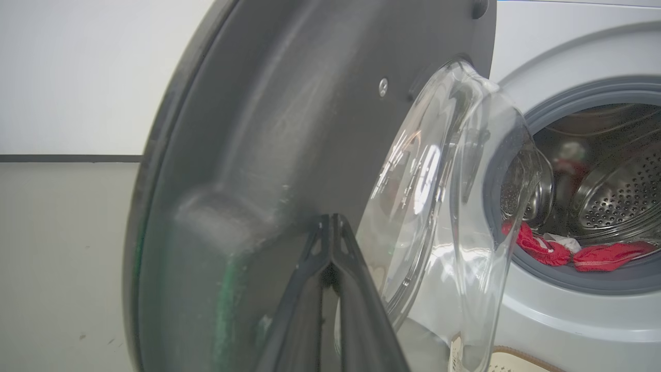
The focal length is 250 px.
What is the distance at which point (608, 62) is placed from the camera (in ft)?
1.028

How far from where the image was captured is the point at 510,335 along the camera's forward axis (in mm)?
514

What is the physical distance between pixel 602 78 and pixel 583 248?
30.7 centimetres

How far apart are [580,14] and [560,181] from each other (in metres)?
0.275

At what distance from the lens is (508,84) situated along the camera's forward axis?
1.282 feet

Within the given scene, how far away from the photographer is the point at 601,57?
316 mm

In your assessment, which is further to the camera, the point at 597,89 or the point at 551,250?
the point at 551,250

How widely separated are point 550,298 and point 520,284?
5.2cm

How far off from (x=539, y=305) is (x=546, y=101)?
0.373m

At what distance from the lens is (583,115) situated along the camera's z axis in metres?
0.379

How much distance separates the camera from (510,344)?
519 millimetres

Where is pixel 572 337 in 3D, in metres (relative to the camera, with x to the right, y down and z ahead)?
(0.446, 0.253, 0.442)

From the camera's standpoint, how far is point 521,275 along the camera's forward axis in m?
0.477

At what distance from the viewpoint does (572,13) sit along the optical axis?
30.8 cm

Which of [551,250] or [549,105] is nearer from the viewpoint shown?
[549,105]

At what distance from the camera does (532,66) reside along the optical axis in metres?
0.364

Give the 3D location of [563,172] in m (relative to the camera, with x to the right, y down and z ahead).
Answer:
(0.421, -0.052, 0.444)

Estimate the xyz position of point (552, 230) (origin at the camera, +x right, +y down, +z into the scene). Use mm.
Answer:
(434, 59, 481)

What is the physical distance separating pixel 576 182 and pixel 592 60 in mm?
215

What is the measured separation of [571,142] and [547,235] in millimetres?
182
